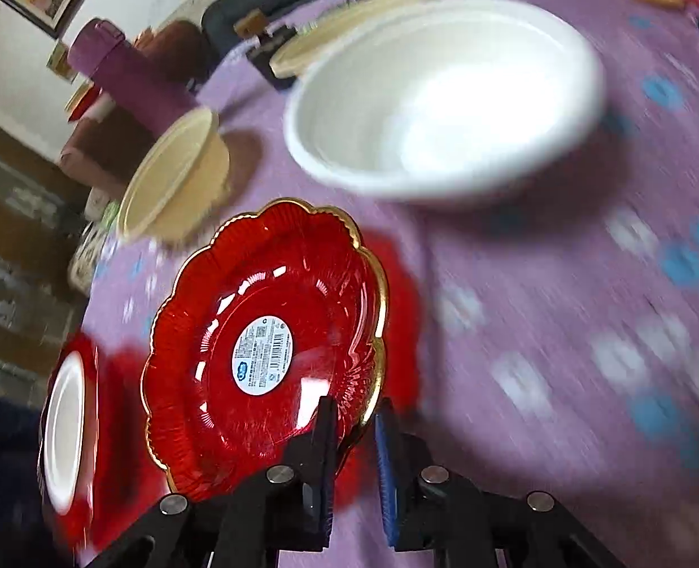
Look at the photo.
Prompt: How far away from the viewer does the point at (218, 357) sit? Tell me briefly.
Response: Estimated at 7.3 inches.

Prompt: Distance of the small red plate seen at (266, 343) from the lens? Answer in a sentence.
Response: It's 6.8 inches away.

Prompt: Based on this photo, what's the distance between the point at (424, 265) and the small red plate seen at (266, 343)? Tell me briefly.
Response: About 3.5 inches apart.

Prompt: What's the distance from my viewpoint to the point at (424, 265)? Tell me briefly.
Response: Estimated at 6.0 inches.

Prompt: Find the distance between the point at (309, 486) and the camera. Answer in a sentence.
Response: The camera is 3.0 inches from the point at (309, 486).

Prompt: Distance of the point at (187, 529) from the lens? Tell me briefly.
Response: Roughly 2.2 inches.

Prompt: Of the point at (506, 330) and the point at (129, 160), which lies nearer to the camera? Answer in a sentence.
Response: I'd say the point at (506, 330).

